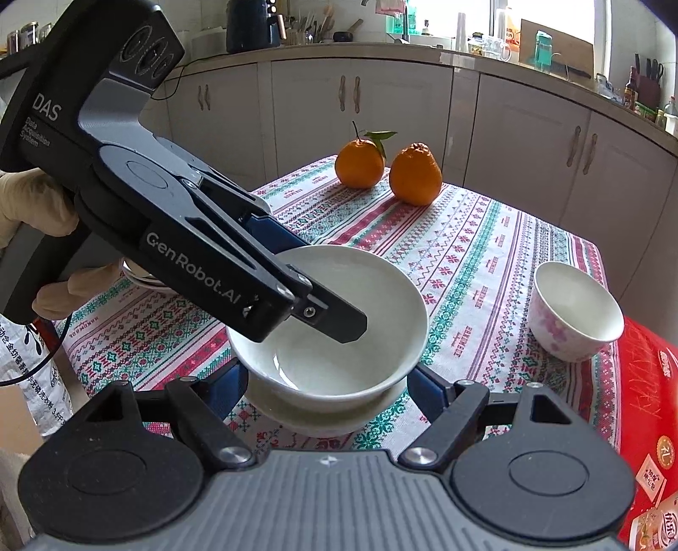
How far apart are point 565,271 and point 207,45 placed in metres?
1.797

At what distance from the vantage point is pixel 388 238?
386 millimetres

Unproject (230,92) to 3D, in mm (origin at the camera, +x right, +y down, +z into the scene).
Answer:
(-468, -954, 1248)

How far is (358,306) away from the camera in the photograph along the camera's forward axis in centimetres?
19.0

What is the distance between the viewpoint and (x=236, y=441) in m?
0.062

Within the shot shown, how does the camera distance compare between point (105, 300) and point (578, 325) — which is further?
point (105, 300)

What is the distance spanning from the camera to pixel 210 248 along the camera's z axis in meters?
0.083

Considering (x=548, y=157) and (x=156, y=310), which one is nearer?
(x=156, y=310)

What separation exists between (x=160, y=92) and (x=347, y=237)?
70.41 inches

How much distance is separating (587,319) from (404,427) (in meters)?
0.229

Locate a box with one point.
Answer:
(648, 407)

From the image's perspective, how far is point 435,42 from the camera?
3.498 feet

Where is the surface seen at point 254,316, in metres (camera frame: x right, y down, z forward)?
(-0.023, 0.008, 0.096)

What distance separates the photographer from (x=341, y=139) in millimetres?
1150

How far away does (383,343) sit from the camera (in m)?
0.175

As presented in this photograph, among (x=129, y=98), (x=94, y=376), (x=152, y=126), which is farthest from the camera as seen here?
(x=152, y=126)

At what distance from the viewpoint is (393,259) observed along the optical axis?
352 millimetres

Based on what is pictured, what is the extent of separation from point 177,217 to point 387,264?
12.9 centimetres

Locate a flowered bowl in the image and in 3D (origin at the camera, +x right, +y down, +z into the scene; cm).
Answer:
(576, 313), at (26.3, 2.4, 25.8)

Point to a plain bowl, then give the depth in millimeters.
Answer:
(381, 339), 176 millimeters
